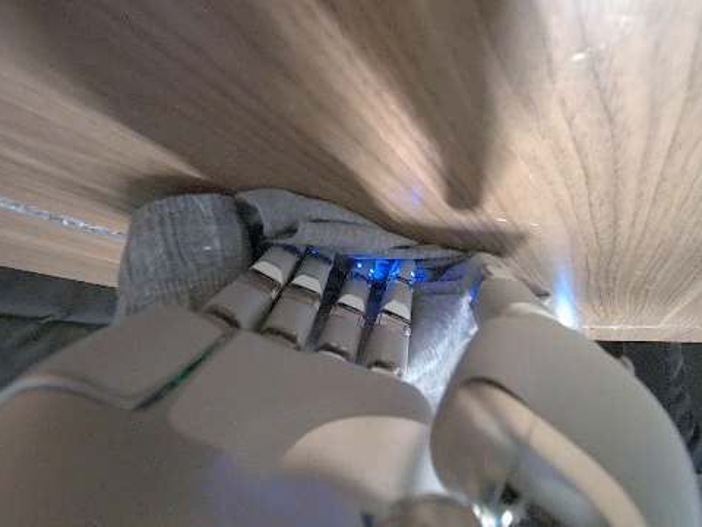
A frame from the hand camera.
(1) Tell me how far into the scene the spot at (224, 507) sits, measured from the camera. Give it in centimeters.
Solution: 4.8
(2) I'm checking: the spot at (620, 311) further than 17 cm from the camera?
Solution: yes
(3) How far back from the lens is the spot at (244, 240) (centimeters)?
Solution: 13.6
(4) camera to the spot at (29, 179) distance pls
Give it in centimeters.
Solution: 16.5
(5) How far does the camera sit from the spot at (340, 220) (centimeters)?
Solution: 14.6
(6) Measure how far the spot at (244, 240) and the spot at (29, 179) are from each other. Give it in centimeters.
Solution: 12.2
